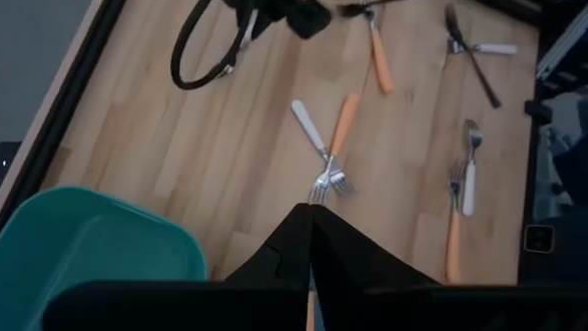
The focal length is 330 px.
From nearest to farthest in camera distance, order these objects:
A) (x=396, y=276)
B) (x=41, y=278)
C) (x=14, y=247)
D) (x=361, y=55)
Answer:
(x=396, y=276) < (x=14, y=247) < (x=41, y=278) < (x=361, y=55)

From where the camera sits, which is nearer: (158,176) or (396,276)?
(396,276)

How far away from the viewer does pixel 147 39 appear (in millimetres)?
467

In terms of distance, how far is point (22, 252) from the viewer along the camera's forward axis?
31.6 cm

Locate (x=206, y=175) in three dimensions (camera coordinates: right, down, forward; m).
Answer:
(-0.122, 0.013, 0.452)

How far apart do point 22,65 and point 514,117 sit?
1562 millimetres

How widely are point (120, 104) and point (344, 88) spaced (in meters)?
0.336

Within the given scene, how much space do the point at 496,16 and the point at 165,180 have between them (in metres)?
0.684

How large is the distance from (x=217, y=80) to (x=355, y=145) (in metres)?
0.233

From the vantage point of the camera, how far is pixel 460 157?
55.9 cm

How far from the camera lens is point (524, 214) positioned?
0.570 m

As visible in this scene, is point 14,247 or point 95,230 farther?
point 95,230

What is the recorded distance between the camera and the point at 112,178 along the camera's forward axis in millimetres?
422

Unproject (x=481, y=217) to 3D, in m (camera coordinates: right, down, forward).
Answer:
(0.314, 0.087, 0.548)

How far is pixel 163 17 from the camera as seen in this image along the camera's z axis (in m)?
0.479

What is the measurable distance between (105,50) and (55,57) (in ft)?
3.383

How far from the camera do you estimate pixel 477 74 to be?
60.2 centimetres

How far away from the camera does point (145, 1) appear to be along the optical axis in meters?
0.477

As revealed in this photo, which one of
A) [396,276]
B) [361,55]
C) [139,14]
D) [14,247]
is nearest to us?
[396,276]

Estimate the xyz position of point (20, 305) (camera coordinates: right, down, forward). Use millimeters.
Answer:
(-301, 154, 345)

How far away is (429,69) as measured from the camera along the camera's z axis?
578 mm

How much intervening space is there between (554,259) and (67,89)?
75.0cm

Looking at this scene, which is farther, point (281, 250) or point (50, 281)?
point (50, 281)
